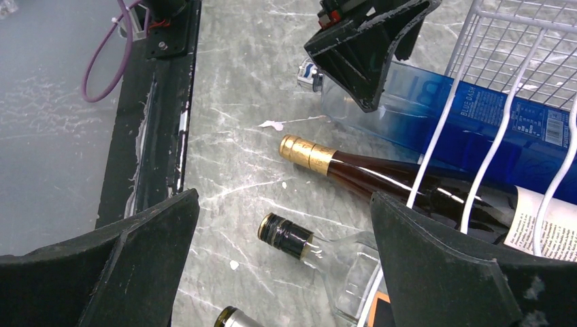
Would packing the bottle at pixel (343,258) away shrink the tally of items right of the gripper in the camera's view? yes
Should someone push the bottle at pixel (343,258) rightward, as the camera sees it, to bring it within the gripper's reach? no
